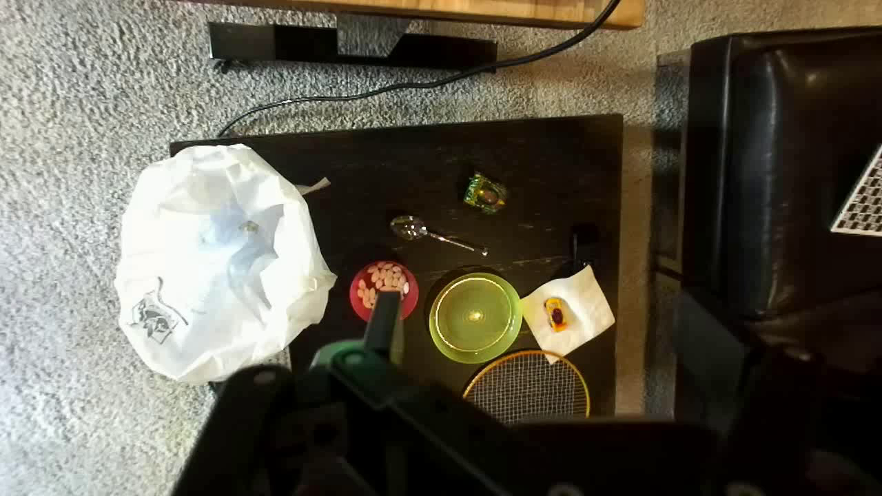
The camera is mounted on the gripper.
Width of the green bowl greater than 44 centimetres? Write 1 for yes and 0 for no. 0
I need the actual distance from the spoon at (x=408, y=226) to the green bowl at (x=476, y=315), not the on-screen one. The distance separating the spoon at (x=408, y=226) and the green bowl at (x=476, y=315) is roughly 22.3 centimetres.
